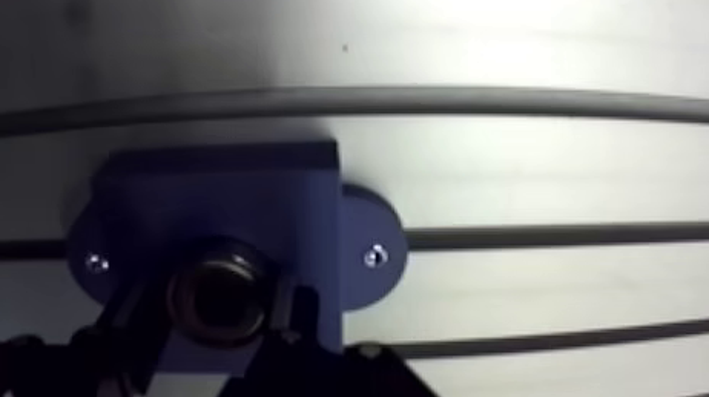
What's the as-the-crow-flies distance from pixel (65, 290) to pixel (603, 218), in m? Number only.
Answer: 0.206
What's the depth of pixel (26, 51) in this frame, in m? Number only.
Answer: 0.166
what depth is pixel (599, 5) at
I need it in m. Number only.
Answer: 0.172
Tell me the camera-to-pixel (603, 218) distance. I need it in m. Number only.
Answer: 0.205
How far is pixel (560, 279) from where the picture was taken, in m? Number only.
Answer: 0.215
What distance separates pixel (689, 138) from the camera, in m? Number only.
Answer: 0.193
